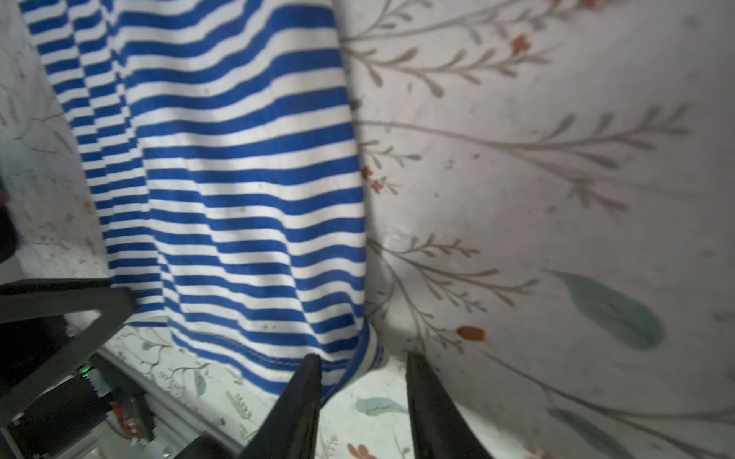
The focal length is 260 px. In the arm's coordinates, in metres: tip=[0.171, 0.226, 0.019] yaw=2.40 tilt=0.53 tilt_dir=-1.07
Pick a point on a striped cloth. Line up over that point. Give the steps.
Striped cloth: at (200, 90)
Spot straight below the gripper: (365, 371)
Offset right in the image ≈ -0.067 m
Offset up in the image ≈ 0.093 m
Image right, in the arm's axes = (cos(yaw), sin(yaw)) = (cos(2.40), sin(2.40)) = (-0.737, 0.675)
Image up, in the arm's axes = (-sin(yaw), cos(yaw)) = (-0.675, -0.737)
Move = offset right · image right + offset up · image up = -0.067 · (-0.737, 0.675) + 0.093 · (-0.675, -0.737) = (-0.013, -0.114) m
Target = tip + move = (0.171, 0.226) + (-0.013, -0.114) = (0.158, 0.112) m
Length of the move = √((-0.013)² + (-0.114)²) = 0.115 m
Lined up before the move (within 0.02 m)? 0.115 ≥ 0.02, so no
